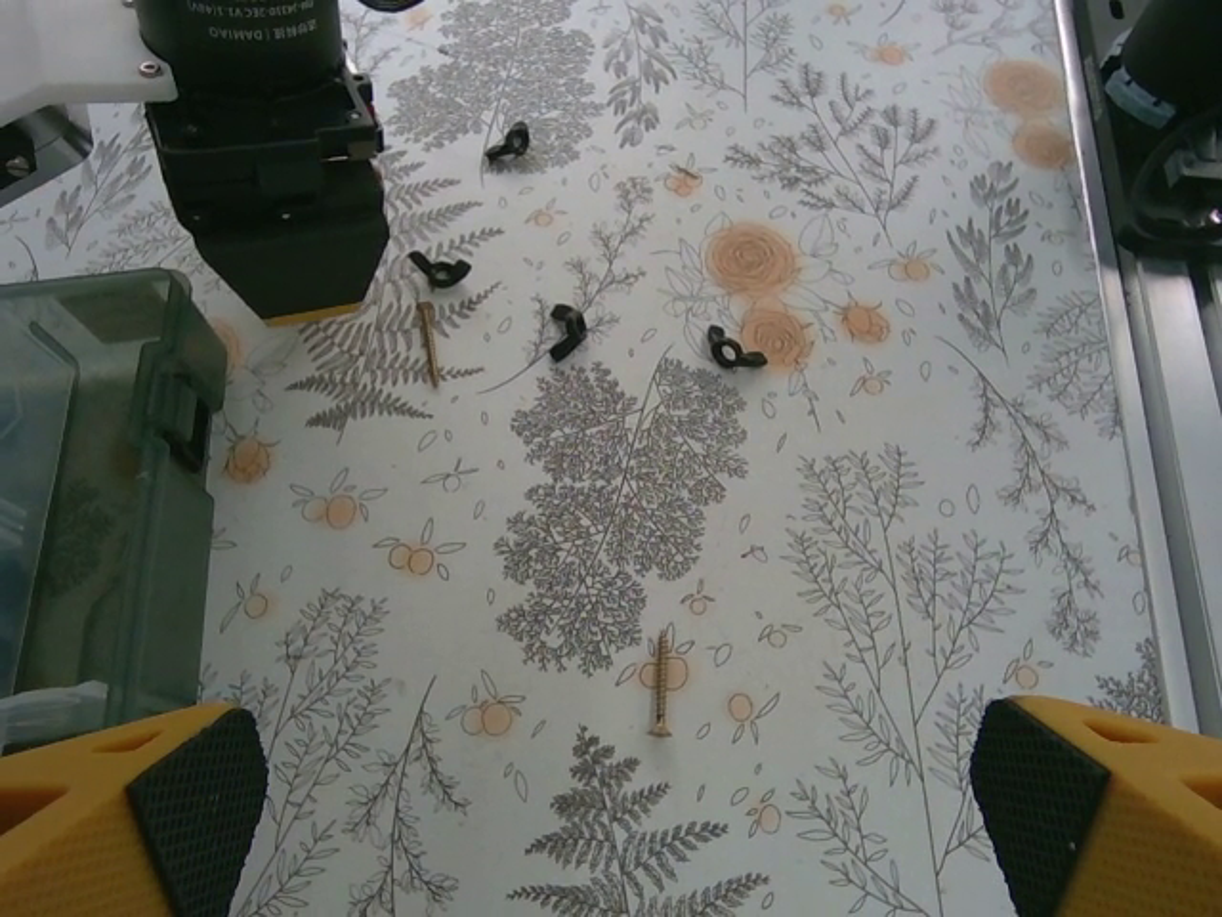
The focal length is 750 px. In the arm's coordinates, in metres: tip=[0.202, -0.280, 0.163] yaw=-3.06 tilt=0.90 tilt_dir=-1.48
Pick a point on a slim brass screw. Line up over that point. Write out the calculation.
Slim brass screw: pixel (659, 682)
Where the gripper would land: (631, 790)
Gap right in the picture ~ 0.011 m
Gap up in the picture ~ 0.033 m
Picture right, in the arm's axes = (cos(yaw), sin(yaw)) = (cos(-3.06), sin(-3.06)) = (-0.997, -0.082)
Picture up, in the arm's axes = (-sin(yaw), cos(yaw)) = (0.082, -0.997)
Move = gap right * picture right + gap up * picture up = 0.011 * (-0.997, -0.082) + 0.033 * (0.082, -0.997) = (-0.008, -0.034) m
New position = tip + move = (0.202, -0.280) + (-0.008, -0.034) = (0.194, -0.314) m
Distance to move = sqrt((-0.008)**2 + (-0.034)**2) = 0.035 m
Lined up before moving (within 0.02 m)? 0.035 >= 0.02, so no
